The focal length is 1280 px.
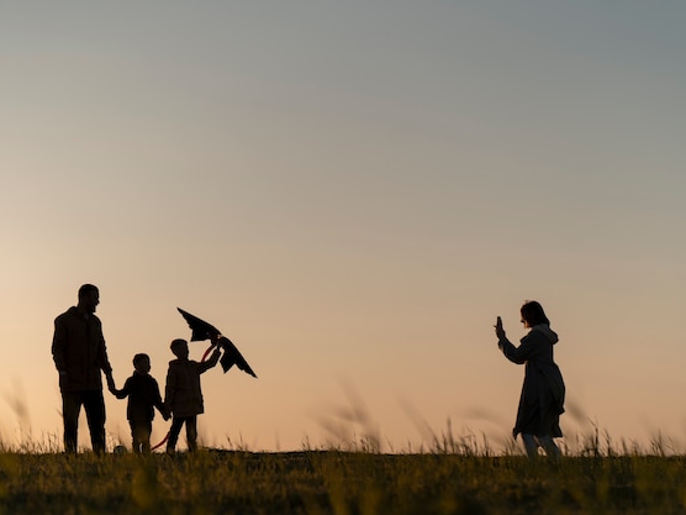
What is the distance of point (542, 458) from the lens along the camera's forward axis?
12.6 metres

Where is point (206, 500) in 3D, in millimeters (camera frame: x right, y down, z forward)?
(-1072, 1911, 10022)

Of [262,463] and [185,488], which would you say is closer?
[185,488]

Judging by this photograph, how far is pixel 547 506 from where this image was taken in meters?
10.00

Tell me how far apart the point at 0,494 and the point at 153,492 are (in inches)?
61.2

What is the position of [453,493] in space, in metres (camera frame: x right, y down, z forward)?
(0.88, 1.88, 10.20)

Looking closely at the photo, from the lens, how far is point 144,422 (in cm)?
1541

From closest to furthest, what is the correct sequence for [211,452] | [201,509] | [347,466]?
[201,509] → [347,466] → [211,452]

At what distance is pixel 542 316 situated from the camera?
46.1ft

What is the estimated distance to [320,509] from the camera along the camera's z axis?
9843 mm

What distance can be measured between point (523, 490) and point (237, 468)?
2.74 metres

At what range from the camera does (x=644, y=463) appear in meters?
12.3

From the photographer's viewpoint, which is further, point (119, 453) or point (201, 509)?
point (119, 453)

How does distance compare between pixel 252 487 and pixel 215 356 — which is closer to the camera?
pixel 252 487

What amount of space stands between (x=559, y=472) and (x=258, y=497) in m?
2.91

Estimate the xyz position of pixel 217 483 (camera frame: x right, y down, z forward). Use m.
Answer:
(-1.05, 1.90, 10.71)

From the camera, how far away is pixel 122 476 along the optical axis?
36.6ft

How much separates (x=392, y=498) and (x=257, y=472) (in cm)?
195

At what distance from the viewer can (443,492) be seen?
10312mm

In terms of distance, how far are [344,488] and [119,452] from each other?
4.14 meters

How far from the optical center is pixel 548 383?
14.0m

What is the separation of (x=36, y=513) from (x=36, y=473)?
1.98 meters

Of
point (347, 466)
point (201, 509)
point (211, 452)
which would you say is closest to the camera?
point (201, 509)
